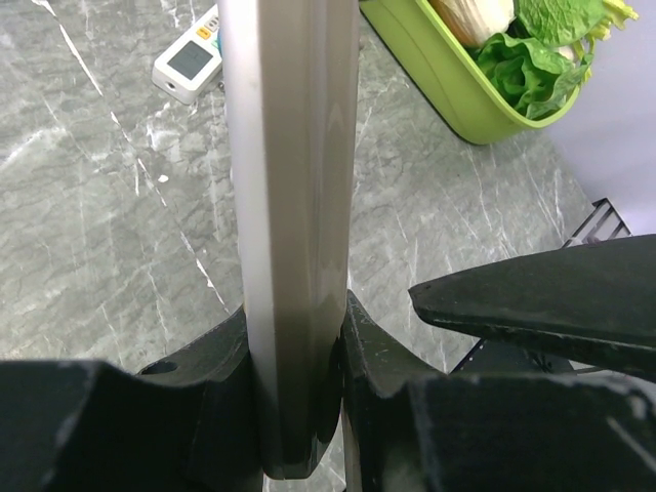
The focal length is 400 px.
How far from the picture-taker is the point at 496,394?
0.033 m

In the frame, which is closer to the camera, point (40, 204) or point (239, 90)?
point (239, 90)

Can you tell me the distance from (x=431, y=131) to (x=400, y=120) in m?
0.047

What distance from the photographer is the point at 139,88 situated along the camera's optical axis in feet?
1.007

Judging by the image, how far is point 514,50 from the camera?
16.89 inches

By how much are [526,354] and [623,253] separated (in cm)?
36.9

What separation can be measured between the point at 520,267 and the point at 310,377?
56 millimetres

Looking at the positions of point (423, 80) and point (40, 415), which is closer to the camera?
point (40, 415)

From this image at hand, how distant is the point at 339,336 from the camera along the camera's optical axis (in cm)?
10.2

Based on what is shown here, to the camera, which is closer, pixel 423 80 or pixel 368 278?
pixel 368 278

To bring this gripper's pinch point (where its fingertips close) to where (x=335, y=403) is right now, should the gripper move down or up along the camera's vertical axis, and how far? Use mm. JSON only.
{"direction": "down", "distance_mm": 24}

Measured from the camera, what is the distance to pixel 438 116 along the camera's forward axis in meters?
0.498

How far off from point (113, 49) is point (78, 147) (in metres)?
0.094

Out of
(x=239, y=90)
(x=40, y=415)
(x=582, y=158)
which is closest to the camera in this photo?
(x=40, y=415)

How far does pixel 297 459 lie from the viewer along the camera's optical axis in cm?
9.9

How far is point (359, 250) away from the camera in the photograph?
14.10 inches

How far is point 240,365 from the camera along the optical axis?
3.12 inches

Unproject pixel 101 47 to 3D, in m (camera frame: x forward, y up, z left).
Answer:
(0.303, 0.154, 0.172)

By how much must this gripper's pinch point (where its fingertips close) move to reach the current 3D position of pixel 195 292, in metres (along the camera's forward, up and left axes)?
(0.124, -0.012, 0.084)

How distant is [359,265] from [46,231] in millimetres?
229

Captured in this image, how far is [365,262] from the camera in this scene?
356 millimetres

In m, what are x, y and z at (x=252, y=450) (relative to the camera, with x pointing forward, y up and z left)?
(0.092, -0.047, 0.017)

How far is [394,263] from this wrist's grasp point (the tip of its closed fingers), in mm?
234

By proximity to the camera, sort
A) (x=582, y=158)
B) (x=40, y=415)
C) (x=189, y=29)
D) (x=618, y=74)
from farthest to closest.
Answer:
(x=582, y=158) > (x=618, y=74) > (x=189, y=29) > (x=40, y=415)

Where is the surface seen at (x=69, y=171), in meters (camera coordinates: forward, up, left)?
(0.260, 0.050, 0.169)

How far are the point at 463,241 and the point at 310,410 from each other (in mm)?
377

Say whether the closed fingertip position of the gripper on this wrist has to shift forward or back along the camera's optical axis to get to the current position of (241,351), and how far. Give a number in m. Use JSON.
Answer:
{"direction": "back", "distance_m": 0.063}
